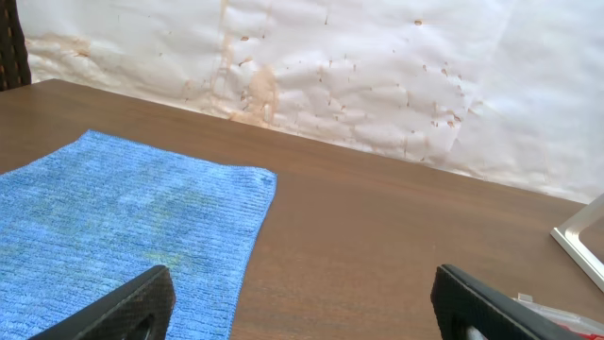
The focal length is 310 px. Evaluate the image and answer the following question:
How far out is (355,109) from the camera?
1.932 ft

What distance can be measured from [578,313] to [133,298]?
48.3 cm

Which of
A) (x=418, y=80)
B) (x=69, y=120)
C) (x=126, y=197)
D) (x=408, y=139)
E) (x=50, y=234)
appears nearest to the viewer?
(x=50, y=234)

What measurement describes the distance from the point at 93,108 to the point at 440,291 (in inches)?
24.12

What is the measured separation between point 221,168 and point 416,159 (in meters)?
0.40

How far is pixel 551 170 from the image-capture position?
61.2cm

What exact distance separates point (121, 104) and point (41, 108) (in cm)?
11.7

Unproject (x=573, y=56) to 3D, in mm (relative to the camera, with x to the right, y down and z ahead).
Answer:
(475, -196, 519)

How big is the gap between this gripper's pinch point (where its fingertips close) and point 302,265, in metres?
0.24

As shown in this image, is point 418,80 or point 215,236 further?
point 418,80

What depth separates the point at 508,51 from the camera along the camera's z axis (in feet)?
1.72

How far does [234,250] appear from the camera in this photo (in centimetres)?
32.1

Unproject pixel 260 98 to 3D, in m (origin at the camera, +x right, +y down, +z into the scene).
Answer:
(-0.067, -0.141, 0.596)

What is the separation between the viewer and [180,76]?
0.59m

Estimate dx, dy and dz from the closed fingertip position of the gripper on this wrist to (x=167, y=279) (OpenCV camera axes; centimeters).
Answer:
(-4.1, -0.1, 0.2)

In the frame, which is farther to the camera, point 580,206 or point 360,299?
point 580,206

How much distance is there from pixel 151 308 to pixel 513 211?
2.033 ft

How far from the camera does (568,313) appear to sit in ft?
1.16

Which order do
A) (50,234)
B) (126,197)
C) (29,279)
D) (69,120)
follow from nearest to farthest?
(29,279)
(50,234)
(126,197)
(69,120)

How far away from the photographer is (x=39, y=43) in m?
0.58

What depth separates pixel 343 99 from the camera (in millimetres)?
583

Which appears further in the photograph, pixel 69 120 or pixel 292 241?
pixel 69 120

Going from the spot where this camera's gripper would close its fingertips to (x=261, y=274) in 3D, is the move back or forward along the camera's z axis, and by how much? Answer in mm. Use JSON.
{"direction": "forward", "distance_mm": 210}

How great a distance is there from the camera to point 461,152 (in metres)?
0.61

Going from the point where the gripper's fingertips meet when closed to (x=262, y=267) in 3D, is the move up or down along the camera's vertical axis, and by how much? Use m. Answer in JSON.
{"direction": "down", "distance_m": 0.063}

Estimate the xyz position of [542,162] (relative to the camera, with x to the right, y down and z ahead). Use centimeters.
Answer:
(49.4, -1.7, 60.7)

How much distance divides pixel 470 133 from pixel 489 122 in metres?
0.04
